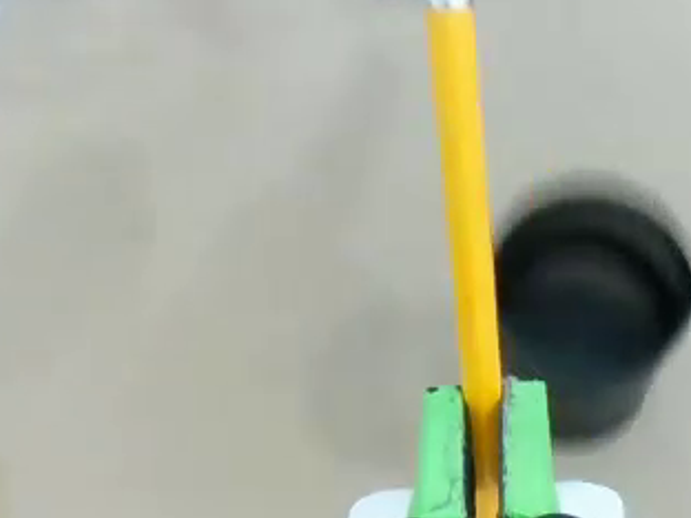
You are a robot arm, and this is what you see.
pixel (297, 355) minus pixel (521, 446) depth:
277 millimeters
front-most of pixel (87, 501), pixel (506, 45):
pixel (87, 501)
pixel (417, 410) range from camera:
376 millimeters
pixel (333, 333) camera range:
399 millimeters
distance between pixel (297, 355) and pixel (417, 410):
66 millimeters
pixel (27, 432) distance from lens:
401 millimeters
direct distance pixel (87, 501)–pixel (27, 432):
53 millimeters
